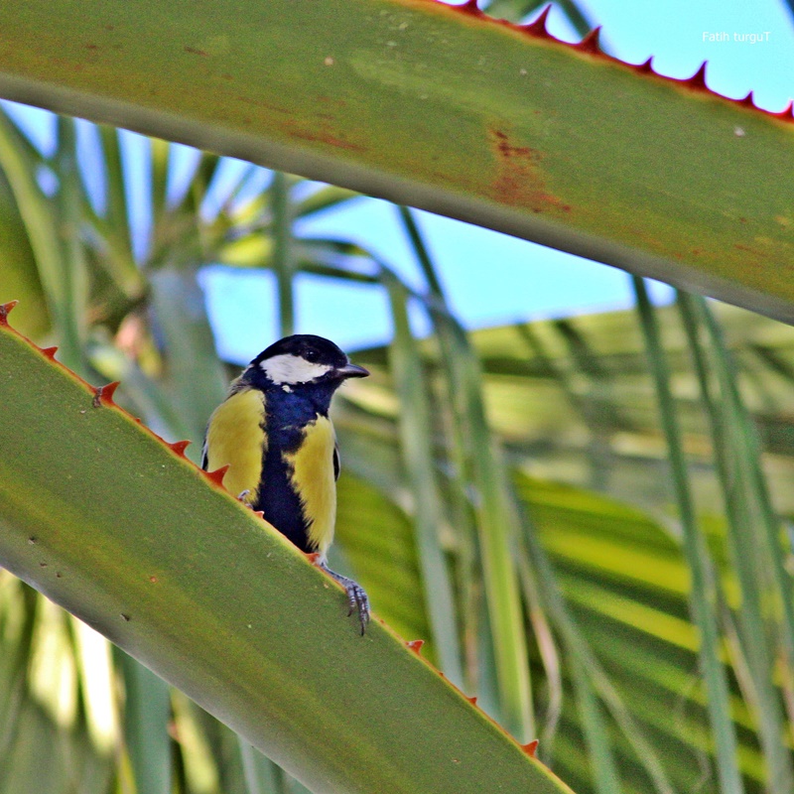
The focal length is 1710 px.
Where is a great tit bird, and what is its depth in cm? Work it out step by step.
Position in the image: (286, 444)
Endpoints: (271, 345), (360, 631)
Size in the image = √((360 − 271)² + (631 − 345)²) = 300 px
Physical size ≈ 8.3 cm
Distance = focal length × physical size ÷ size in the image = 1710 × 8.3 ÷ 300 = 47.3 cm
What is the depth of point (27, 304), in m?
0.475
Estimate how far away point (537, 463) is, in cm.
50.0
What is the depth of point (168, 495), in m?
0.287
